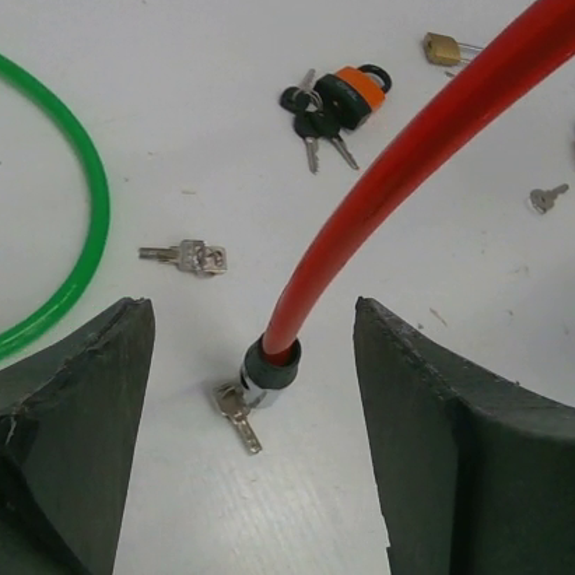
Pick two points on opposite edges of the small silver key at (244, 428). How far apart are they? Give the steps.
Actual size ~ 3.9 cm
Endpoints: (223, 385), (256, 453)
Size in pixels = sqrt((256 - 223)**2 + (453 - 385)**2) = 76 px
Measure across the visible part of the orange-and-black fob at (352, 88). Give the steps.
Actual size ~ 4.1 cm
Endpoints: (336, 72), (374, 109)
Size in pixels = sqrt((374 - 336)**2 + (109 - 72)**2) = 53 px
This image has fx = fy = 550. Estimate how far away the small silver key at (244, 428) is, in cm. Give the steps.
Depth = focal length * actual size / size in pixels = 550 * 3.9 / 76 = 28.2 cm
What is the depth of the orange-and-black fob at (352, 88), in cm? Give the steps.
Depth = focal length * actual size / size in pixels = 550 * 4.1 / 53 = 42.5 cm
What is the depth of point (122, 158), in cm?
36.0
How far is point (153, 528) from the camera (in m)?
0.262
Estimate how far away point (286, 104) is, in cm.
41.3
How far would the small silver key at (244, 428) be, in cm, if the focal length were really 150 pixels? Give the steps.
Depth = focal length * actual size / size in pixels = 150 * 3.9 / 76 = 7.7 cm
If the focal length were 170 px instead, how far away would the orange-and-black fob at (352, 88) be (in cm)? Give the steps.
Depth = focal length * actual size / size in pixels = 170 * 4.1 / 53 = 13.2 cm
